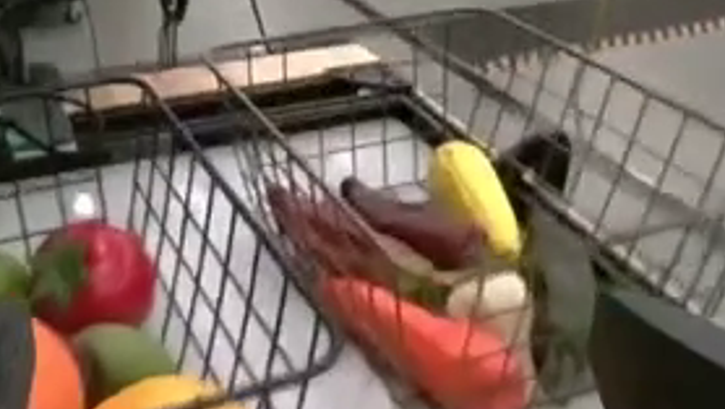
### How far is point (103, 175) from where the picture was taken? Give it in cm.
65 centimetres

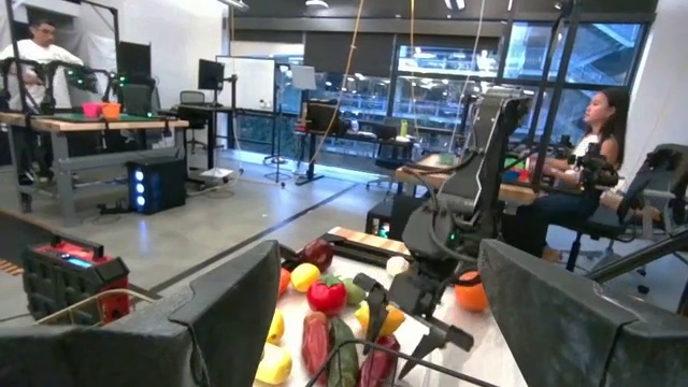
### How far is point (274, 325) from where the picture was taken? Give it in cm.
52 centimetres

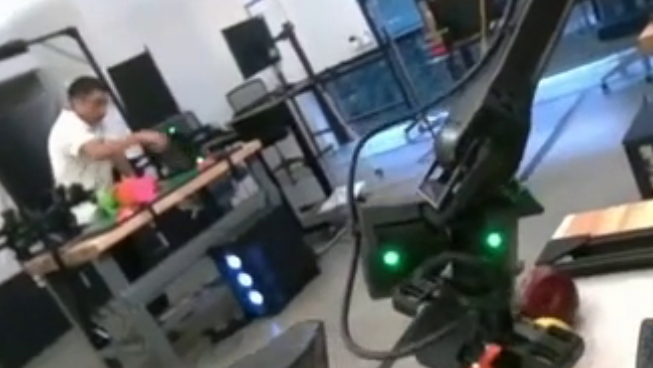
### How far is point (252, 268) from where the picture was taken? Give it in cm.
346 centimetres

